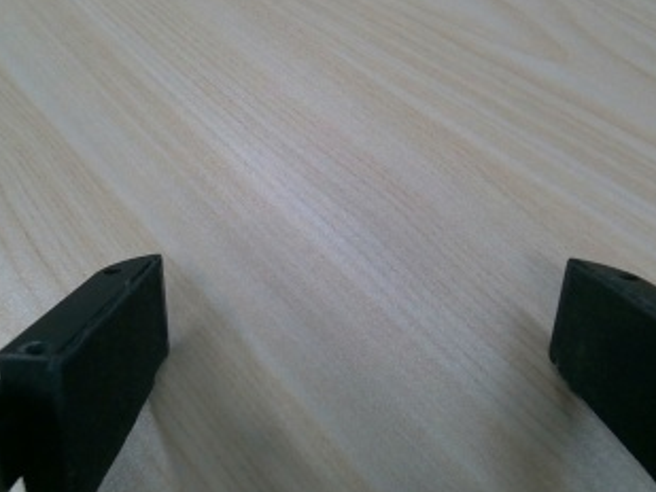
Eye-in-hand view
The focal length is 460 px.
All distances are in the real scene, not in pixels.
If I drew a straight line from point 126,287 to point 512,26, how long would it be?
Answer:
14.9 centimeters.
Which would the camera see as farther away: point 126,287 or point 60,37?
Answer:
Point 60,37.
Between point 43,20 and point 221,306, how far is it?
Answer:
12.5 centimeters.
